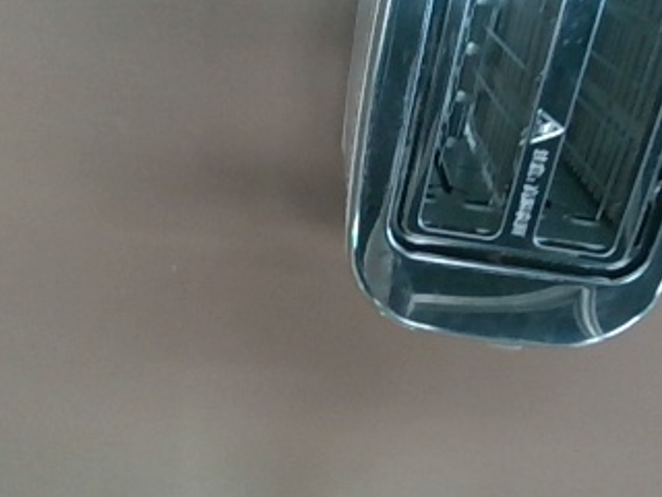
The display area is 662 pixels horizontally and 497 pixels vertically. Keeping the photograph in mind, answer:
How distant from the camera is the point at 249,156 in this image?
52.8cm

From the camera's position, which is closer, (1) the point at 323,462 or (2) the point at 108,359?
(2) the point at 108,359

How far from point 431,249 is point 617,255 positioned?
85mm

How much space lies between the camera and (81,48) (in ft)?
1.635

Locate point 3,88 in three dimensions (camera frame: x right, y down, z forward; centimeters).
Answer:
(-21.1, -10.3, 50.9)

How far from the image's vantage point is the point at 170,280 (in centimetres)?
56.8

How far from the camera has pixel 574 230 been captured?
37.5cm

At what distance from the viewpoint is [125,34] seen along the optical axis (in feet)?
1.621

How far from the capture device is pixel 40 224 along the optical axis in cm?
55.0

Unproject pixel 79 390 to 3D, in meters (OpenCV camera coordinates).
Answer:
(-0.192, 0.108, 0.610)

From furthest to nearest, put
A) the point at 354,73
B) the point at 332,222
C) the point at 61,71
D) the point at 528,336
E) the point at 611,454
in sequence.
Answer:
the point at 611,454 > the point at 332,222 > the point at 61,71 > the point at 354,73 > the point at 528,336

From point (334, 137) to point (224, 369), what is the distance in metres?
0.198

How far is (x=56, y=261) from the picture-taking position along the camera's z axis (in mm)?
563

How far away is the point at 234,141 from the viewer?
0.524m

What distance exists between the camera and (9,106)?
0.515 meters

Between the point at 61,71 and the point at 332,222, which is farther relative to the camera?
the point at 332,222

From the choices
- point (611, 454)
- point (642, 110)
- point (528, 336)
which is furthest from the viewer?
point (611, 454)

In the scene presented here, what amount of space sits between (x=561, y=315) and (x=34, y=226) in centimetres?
36.3

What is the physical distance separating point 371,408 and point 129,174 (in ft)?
0.827

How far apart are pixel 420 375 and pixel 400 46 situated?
335 millimetres

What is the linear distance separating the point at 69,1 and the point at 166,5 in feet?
0.197

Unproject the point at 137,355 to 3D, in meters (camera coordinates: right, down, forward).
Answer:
(-0.144, 0.079, 0.596)

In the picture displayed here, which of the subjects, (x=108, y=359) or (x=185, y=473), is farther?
(x=185, y=473)
